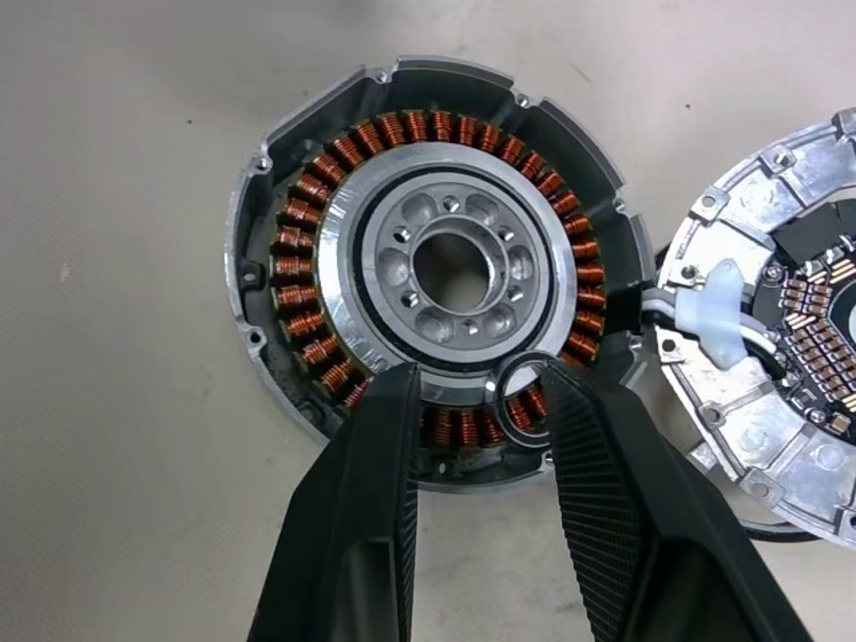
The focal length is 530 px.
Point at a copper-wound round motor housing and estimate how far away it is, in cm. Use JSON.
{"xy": [423, 161], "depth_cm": 11.7}
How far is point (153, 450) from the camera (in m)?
0.109
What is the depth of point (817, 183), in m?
0.117
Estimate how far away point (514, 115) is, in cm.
12.3
